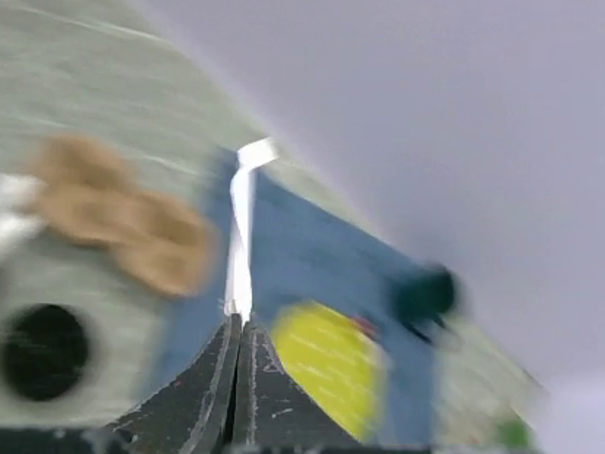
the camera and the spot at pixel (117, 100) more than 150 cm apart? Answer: No.
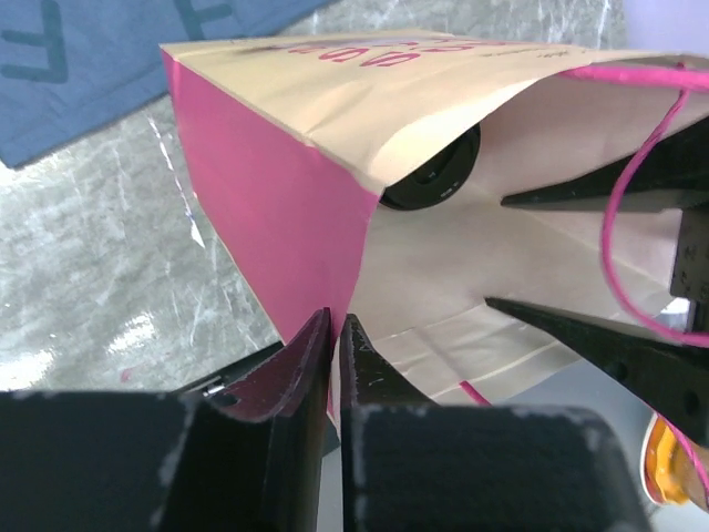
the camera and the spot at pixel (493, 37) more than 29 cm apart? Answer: Yes.
